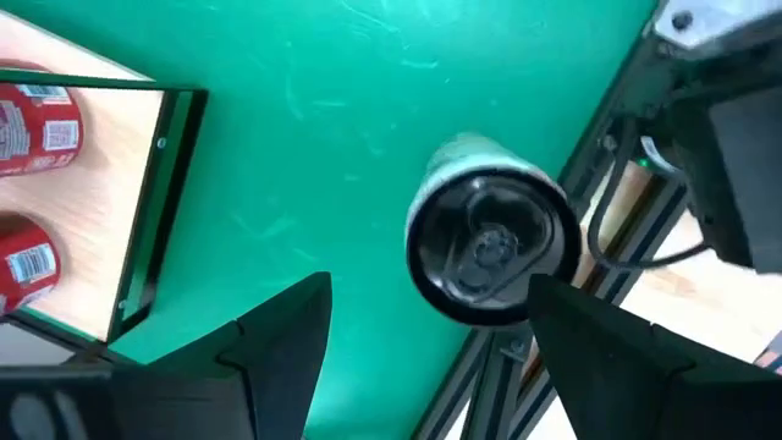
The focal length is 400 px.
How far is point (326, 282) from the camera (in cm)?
10.2
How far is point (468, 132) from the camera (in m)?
0.250
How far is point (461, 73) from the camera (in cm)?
24.3
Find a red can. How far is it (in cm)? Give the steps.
Pixel: (31, 264)
Endpoints: (30, 220), (30, 302)
Span in pixels = 302 - 220 = 82 px
Real span: about 5.6 cm
Distance = focal length * real span / span in pixels = 400 * 5.6 / 82 = 27.3 cm
